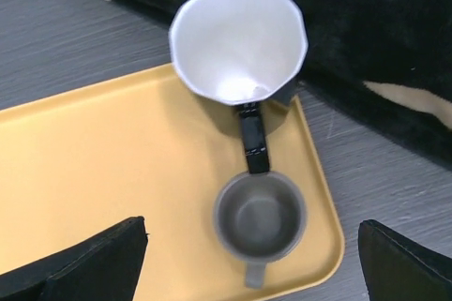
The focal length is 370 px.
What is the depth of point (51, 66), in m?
0.352
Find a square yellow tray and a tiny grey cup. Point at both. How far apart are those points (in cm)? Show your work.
Square yellow tray: at (57, 168), depth ≈ 32.6 cm
Tiny grey cup: at (259, 216), depth ≈ 30.3 cm
Offset in the image plane ≈ 18.4 cm
Depth offset = 32.6 − 30.3 = 2.3 cm
Distance = √(offset in the image plane² + depth offset²) = √(18.4² + 2.3²) = 18.5 cm
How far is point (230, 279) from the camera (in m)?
0.301
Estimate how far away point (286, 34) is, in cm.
23.6
